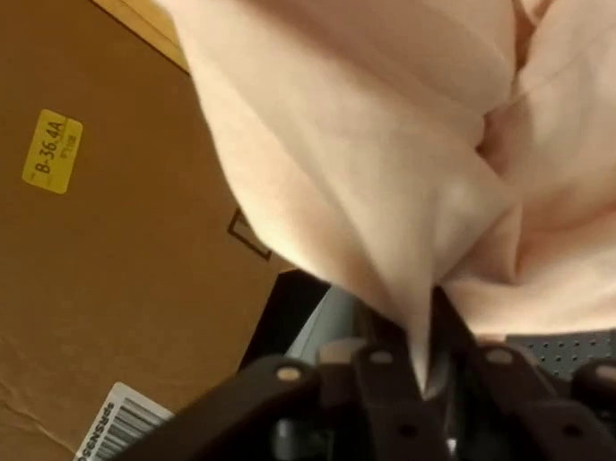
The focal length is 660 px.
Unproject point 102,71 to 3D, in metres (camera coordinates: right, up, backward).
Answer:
(-0.133, 0.103, -0.422)

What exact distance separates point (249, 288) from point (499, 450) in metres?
0.341

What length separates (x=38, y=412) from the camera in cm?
34.4

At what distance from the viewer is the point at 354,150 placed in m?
0.149

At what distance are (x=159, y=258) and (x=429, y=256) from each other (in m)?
0.285

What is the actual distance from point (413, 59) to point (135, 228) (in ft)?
0.905

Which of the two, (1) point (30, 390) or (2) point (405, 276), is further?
(1) point (30, 390)

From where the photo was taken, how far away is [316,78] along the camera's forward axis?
0.148 meters

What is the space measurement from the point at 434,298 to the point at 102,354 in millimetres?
267

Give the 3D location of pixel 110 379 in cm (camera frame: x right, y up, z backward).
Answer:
(-11.3, -8.6, -37.2)

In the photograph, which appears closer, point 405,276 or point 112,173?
point 405,276

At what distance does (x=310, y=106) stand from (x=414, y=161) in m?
0.027

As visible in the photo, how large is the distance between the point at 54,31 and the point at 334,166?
32.5cm

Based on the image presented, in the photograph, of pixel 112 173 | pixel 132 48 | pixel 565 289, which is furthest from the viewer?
pixel 132 48

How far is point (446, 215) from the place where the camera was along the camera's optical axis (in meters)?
0.154

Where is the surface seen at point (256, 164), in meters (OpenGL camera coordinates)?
(-0.012, 0.016, -0.156)

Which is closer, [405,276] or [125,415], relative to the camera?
[405,276]

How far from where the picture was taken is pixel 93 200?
39.4 cm

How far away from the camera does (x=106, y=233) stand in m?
0.394

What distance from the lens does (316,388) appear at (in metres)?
0.121

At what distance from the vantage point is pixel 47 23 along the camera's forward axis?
407mm

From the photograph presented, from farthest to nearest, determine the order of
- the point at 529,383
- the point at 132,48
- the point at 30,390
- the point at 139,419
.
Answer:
1. the point at 132,48
2. the point at 139,419
3. the point at 30,390
4. the point at 529,383

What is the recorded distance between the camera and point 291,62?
0.482 feet
